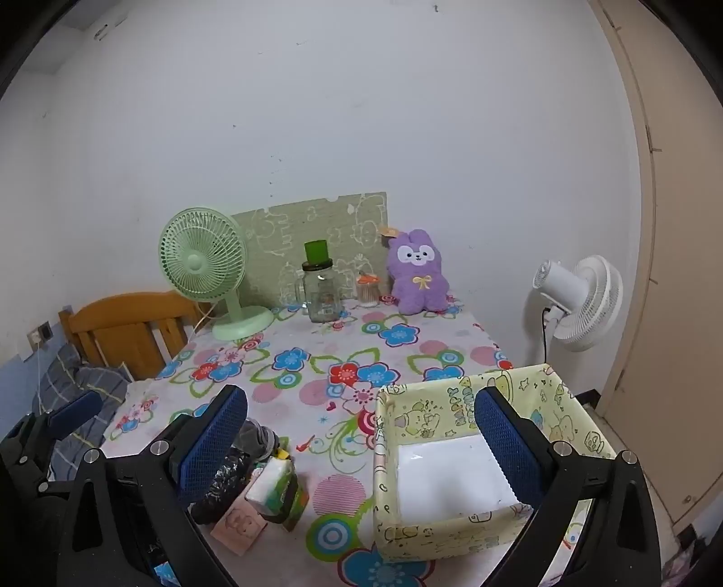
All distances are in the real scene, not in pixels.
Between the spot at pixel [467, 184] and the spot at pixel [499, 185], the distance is 4.1 inches.
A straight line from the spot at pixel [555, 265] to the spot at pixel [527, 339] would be 13.8 inches long.
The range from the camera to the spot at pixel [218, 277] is 21.3 inches.
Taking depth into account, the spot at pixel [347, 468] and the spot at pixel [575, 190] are 39.6 inches apart.
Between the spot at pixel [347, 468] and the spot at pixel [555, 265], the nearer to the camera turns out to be the spot at pixel [347, 468].
